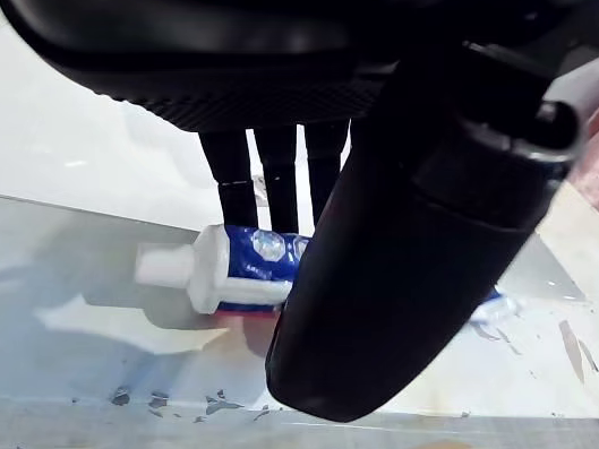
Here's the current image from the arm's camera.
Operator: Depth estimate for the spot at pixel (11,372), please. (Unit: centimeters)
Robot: 13.0 centimeters
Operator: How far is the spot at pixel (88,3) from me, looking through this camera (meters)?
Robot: 0.046 meters
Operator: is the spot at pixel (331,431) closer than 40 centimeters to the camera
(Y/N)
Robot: Y
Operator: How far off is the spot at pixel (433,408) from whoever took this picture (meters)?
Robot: 0.182 meters
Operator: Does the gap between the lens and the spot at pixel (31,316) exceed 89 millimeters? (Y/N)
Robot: Y
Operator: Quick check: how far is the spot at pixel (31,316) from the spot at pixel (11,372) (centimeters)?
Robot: 2.2 centimeters
